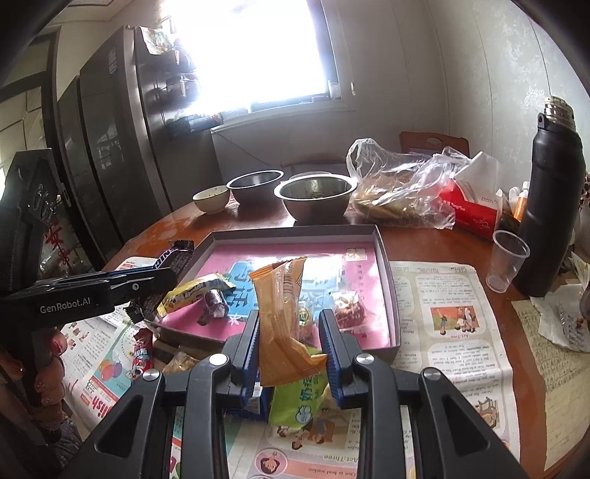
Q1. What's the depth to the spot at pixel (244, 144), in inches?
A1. 51.5 inches

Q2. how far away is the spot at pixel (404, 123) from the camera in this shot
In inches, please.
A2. 41.7 inches

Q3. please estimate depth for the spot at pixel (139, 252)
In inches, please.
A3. 19.5 inches

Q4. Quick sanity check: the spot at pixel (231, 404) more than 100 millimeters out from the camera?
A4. no

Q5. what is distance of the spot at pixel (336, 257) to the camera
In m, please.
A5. 0.343 meters

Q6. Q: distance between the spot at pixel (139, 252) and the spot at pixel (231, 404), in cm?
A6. 57.5 centimeters

